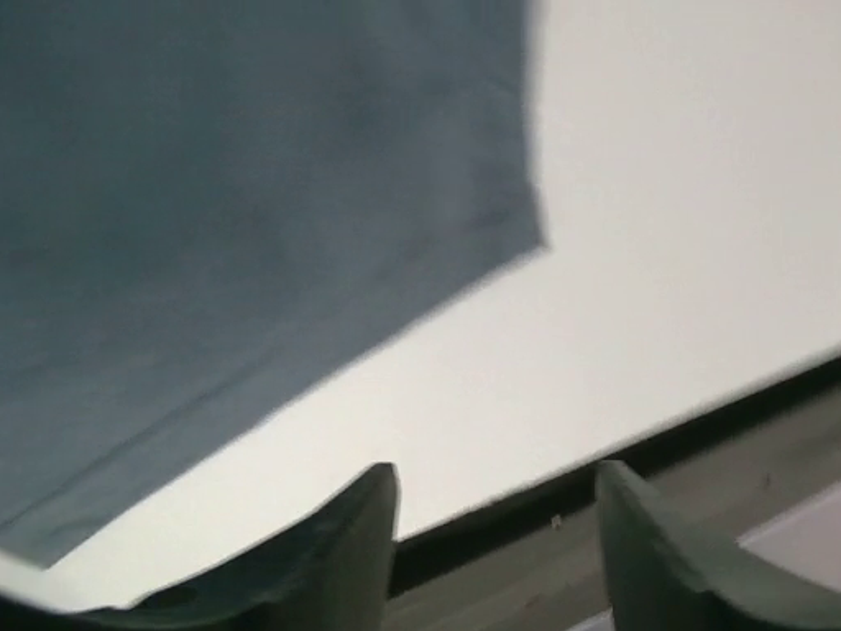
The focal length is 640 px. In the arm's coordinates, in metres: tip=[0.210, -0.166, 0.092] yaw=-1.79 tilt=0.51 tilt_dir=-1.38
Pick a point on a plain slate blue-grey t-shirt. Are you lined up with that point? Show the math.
Plain slate blue-grey t-shirt: at (227, 189)
Spot straight below the gripper: (373, 304)
Gap right in the image ≈ -0.034 m
Gap up in the image ≈ 0.046 m
Image right, in the arm's axes = (cos(yaw), sin(yaw)) = (cos(-1.79), sin(-1.79)) = (-0.217, -0.976)
Image up, in the arm's axes = (-sin(yaw), cos(yaw)) = (0.976, -0.217)
Move = gap right × image right + gap up × image up = -0.034 × (-0.217, -0.976) + 0.046 × (0.976, -0.217) = (0.052, 0.023) m
New position = tip + move = (0.210, -0.166) + (0.052, 0.023) = (0.262, -0.143) m
Length of the move = √(0.052² + 0.023²) = 0.057 m
Lined up (within 0.02 m)? 0.057 ≥ 0.02, so no
